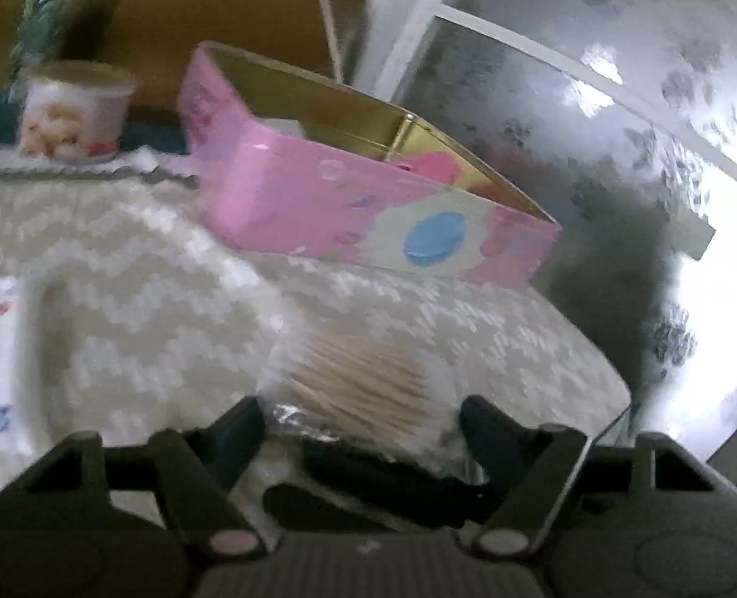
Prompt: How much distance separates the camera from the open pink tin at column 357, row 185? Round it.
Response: ~10 in

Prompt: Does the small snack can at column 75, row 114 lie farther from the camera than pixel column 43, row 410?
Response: Yes

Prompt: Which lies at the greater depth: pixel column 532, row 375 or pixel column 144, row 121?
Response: Pixel column 144, row 121

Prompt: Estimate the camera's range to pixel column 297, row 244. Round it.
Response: ~10 in

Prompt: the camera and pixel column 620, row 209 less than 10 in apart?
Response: No

